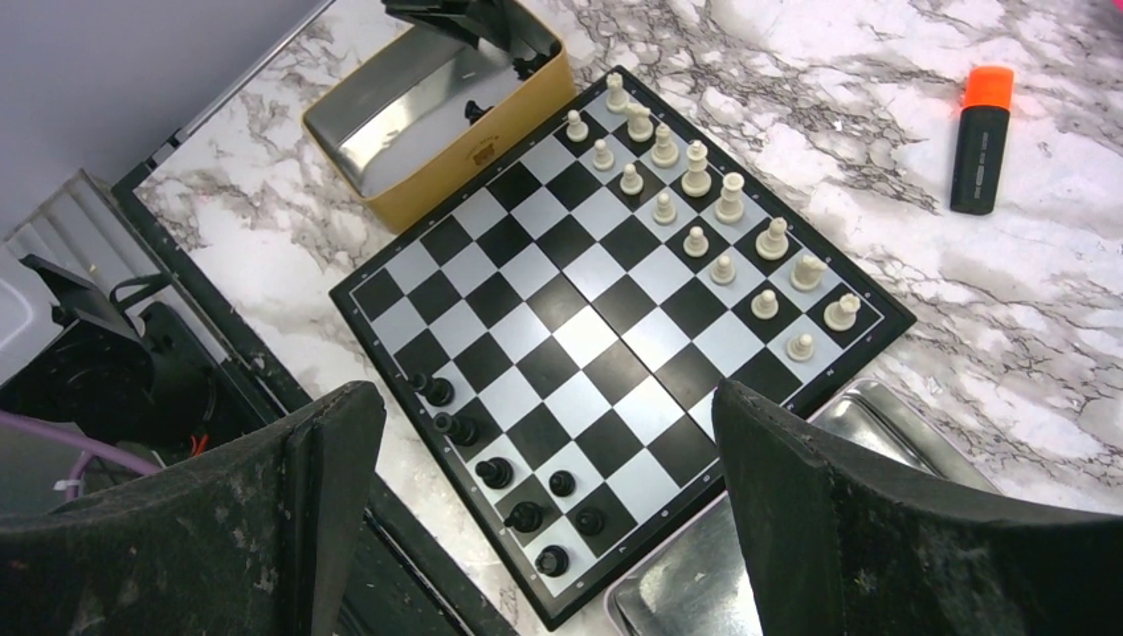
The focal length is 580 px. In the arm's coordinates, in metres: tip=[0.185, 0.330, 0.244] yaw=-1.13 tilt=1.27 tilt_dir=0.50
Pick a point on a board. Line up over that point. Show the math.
Board: pixel (539, 298)
Going straight down, the gripper lands at: (625, 486)
Gap right in the picture ≈ -0.051 m
Gap up in the picture ≈ 0.124 m
Picture right, in the arm's axes = (cos(yaw), sin(yaw)) = (cos(-1.13), sin(-1.13)) = (0.427, -0.904)
Picture up, in the arm's axes = (-sin(yaw), cos(yaw)) = (0.904, 0.427)
Move = gap right × picture right + gap up × picture up = -0.051 × (0.427, -0.904) + 0.124 × (0.904, 0.427) = (0.090, 0.099) m
New position = tip + move = (0.185, 0.330) + (0.090, 0.099) = (0.275, 0.429) m
Length of the move = √(0.090² + 0.099²) = 0.134 m
Lined up to begin with (within 0.02 m)? 0.134 ≥ 0.02, so no
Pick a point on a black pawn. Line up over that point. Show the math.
Black pawn: pixel (493, 469)
Going straight down, the gripper lands at: (625, 486)
Gap right in the picture ≈ -0.075 m
Gap up in the picture ≈ 0.009 m
Picture right, in the arm's axes = (cos(yaw), sin(yaw)) = (cos(-1.13), sin(-1.13)) = (0.427, -0.904)
Picture up, in the arm's axes = (-sin(yaw), cos(yaw)) = (0.904, 0.427)
Move = gap right × picture right + gap up × picture up = -0.075 × (0.427, -0.904) + 0.009 × (0.904, 0.427) = (-0.024, 0.072) m
New position = tip + move = (0.185, 0.330) + (-0.024, 0.072) = (0.161, 0.402) m
Length of the move = √((-0.024)² + 0.072²) = 0.076 m
Lined up to begin with (within 0.02 m)? 0.076 ≥ 0.02, so no
